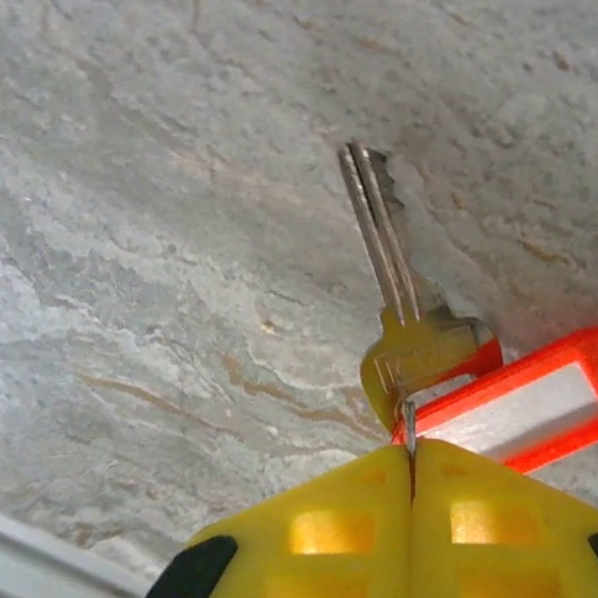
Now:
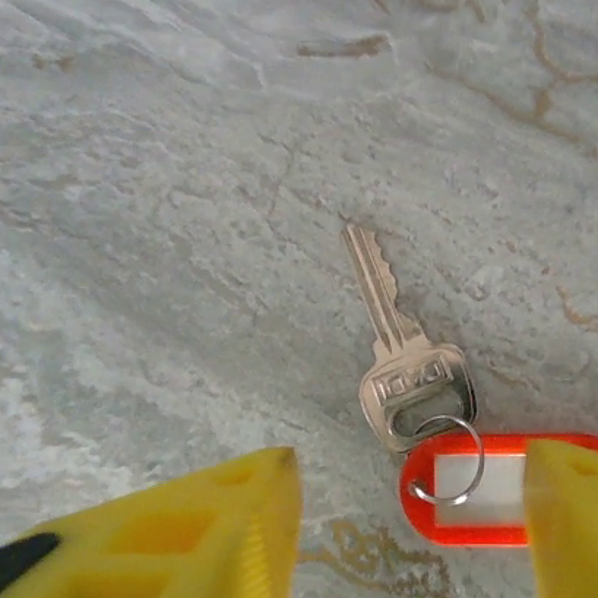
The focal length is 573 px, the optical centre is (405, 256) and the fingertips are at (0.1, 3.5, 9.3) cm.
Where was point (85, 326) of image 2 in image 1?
[28, 185]
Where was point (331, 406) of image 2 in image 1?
[324, 279]
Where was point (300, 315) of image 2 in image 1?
[266, 168]
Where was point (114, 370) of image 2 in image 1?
[78, 234]
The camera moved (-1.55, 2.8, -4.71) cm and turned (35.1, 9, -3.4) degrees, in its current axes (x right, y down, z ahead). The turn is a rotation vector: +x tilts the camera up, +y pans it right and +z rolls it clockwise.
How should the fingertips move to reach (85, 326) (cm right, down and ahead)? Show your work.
Match in image 1: (28, 185)
Lens distortion: small
Without the rotation = (28, 185) rotated by (-35.1, -9, 3.4) degrees = (-182, 545)
Shift in x = -182 − 85 = -267 px
Pixels from centre = -182 − 405 = -587 px
Depth = (focal length × move right − pixels from centre × move ahead) / shift = (573 × (-1.55) − (-587) × (-4.71)) / (-267) = (-888.15 − 2764.77) / (-267) = -3652.92 / (-267) = 13.7 cm
Right of the camera = (x − centre x) × depth / focal length = (85 − 405) × 13.7 / 573 = -7.7 cm
Down from the camera = (y − centre y) × depth / focal length = (326 − 256) × 13.7 / 573 = 1.7 cm
From the fingertips = (right, down, depth) − fingertips = (-7.7, 1.7, 13.7) − (0.1, 3.5, 9.3) = (-7.8, -1.8, 4.4) cm
If I closed now, would that point be between the fingertips? no
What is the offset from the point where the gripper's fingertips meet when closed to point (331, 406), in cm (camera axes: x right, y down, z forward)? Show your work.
Match in image 1: (324, 279)
Lens distortion: small
Without the rotation = (324, 279) rotated by (-35.1, -9, 3.4) degrees = (177, 695)
Shift in y = 695 − 406 = 289 px
Pixels from centre = 695 − 256 = 439 px
Depth = (focal length × move down − pixels from centre × move ahead) / shift = (573 × 2.8 − 439 × (-4.71)) / 289 = (1604.4 − (-2067.69)) / 289 = 3672.09 / 289 = 12.7 cm
Right of the camera = (x − centre x) × depth / focal length = (331 − 405) × 12.7 / 573 = -1.6 cm
Down from the camera = (y − centre y) × depth / focal length = (406 − 256) × 12.7 / 573 = 3.3 cm
From the fingertips = (right, down, depth) − fingertips = (-1.6, 3.3, 12.7) − (0.1, 3.5, 9.3) = (-1.7, -0.2, 3.4) cm
If I closed now, would that point be between the fingertips? no
